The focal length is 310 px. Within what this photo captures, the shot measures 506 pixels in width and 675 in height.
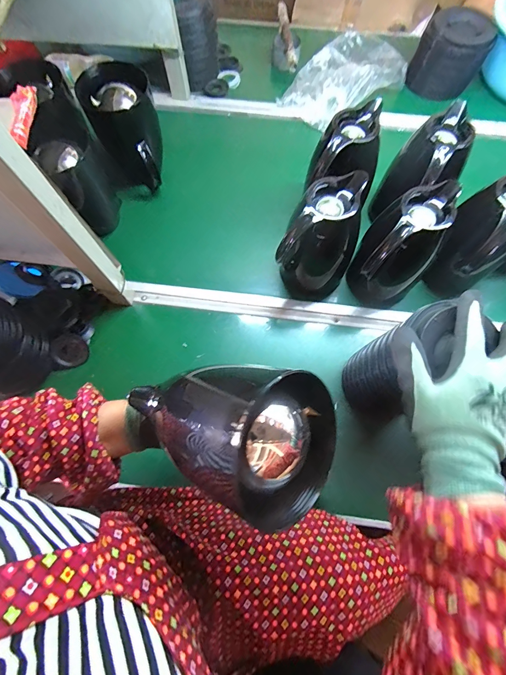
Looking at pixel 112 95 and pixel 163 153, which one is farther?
pixel 163 153

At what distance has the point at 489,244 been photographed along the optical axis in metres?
0.462

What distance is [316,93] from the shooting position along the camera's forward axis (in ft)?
2.403

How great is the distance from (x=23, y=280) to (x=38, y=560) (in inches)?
21.51

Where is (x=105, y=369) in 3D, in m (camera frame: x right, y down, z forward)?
(-0.276, 0.060, 0.580)

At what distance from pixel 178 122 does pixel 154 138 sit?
0.152 m

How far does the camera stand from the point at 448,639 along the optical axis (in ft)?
0.641

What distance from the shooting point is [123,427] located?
14.56 inches

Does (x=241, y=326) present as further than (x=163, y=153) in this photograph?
No

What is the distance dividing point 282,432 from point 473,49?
3.302ft

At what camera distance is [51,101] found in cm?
54.5

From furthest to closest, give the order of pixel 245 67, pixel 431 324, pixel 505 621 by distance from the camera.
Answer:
pixel 245 67, pixel 431 324, pixel 505 621

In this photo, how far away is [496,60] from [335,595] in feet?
3.888

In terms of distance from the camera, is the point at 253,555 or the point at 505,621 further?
the point at 253,555

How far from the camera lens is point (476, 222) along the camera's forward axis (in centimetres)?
51.0

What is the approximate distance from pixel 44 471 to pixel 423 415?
0.396 meters

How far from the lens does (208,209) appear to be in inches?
32.89

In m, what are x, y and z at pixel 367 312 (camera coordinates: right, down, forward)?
(0.222, -0.049, 0.600)

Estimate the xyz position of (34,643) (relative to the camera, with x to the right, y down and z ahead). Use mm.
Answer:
(-127, 178, 180)

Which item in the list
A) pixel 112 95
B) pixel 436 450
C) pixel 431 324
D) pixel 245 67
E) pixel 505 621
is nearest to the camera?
pixel 505 621

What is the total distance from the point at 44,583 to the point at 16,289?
545 mm

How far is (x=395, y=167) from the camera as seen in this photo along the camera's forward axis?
579 millimetres

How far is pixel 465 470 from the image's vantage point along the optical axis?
0.243 m
